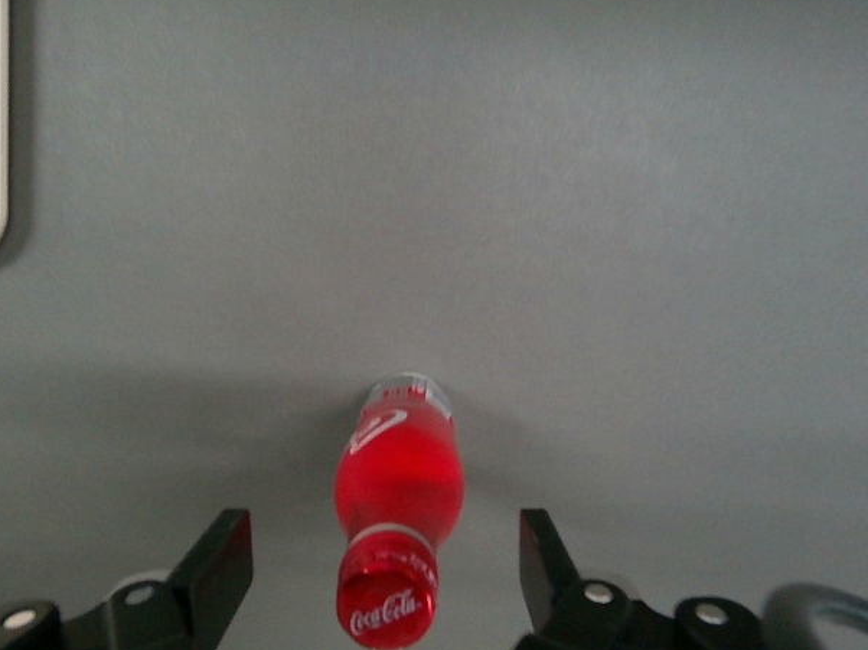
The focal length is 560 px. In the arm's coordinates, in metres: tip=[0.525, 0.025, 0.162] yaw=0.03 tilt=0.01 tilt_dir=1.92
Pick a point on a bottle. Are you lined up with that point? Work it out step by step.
Bottle: at (398, 479)
Going straight down, the gripper lands at: (385, 479)
Gap right in the image: about 0.004 m
Gap up in the image: about -0.001 m
Image right, in the arm's axes = (cos(yaw), sin(yaw)) = (cos(0.03), sin(0.03)) = (1.000, 0.030)
Image up, in the arm's axes = (-sin(yaw), cos(yaw)) = (-0.030, 1.000)
Move = gap right * image right + gap up * image up = 0.004 * (1.000, 0.030) + (-0.001) * (-0.030, 1.000) = (0.004, -0.001) m
Target = tip + move = (0.525, 0.025) + (0.004, -0.001) = (0.529, 0.024) m
Length of the move = sqrt(0.004^2 + (-0.001)^2) = 0.004 m
Lined up (within 0.02 m)? 0.004 < 0.02, so yes
